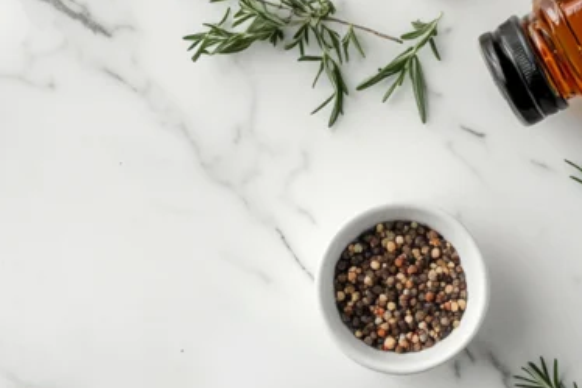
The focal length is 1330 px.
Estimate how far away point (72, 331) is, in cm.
56.6
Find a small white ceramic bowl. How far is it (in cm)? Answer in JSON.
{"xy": [470, 285], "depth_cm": 53.3}
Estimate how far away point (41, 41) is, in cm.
56.2
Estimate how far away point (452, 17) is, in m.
0.551
